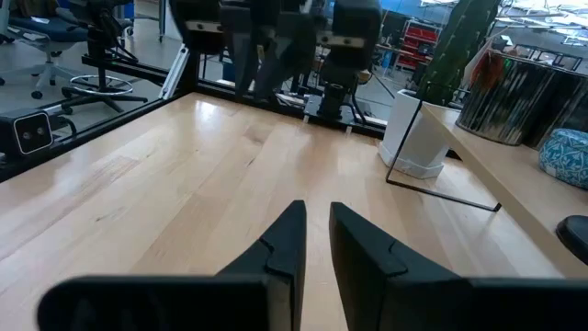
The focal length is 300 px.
- Quick one: depth of pixel x=424, y=270? A rough figure will do.
- Roughly 6 centimetres from the viewpoint.
- Can you measure pixel x=106, y=208 to pixel x=358, y=159? A rough figure will do.
- It comes to 43 centimetres.
- Distance of pixel x=457, y=182 from the lens? A rough figure will do.
- The depth is 60 centimetres.
- Depth ordering question: pixel x=106, y=208 in front of pixel x=192, y=95 relative to the camera? (yes/no)
- Yes.
- Pixel x=192, y=95 and pixel x=457, y=182: distance? A rough figure will do.
- About 62 centimetres, straight-line.
- I need to know which is nearer the camera, pixel x=358, y=159 or pixel x=217, y=28.
- Closer: pixel x=217, y=28
- In this image, is pixel x=110, y=95 over 400 centimetres away from the camera? (yes/no)
- No.
- how far apart pixel x=217, y=28 and pixel x=424, y=270
A rough figure will do.
- Around 29 centimetres, point to point.
